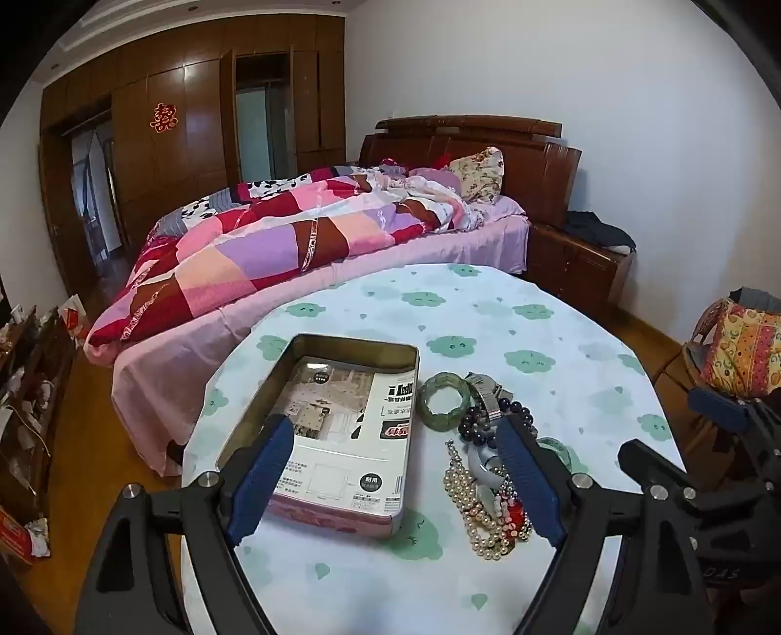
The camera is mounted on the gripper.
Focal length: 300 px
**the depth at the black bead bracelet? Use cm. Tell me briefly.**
Roughly 27.8 centimetres from the viewpoint.

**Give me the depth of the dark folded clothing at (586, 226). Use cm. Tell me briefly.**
Its depth is about 130.3 centimetres.

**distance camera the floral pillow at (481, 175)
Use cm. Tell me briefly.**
Depth: 150.7 centimetres.

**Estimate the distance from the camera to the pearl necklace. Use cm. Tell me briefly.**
The depth is 19.5 centimetres.

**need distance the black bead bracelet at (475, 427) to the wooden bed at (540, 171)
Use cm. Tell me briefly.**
Straight line: 164.6 centimetres.

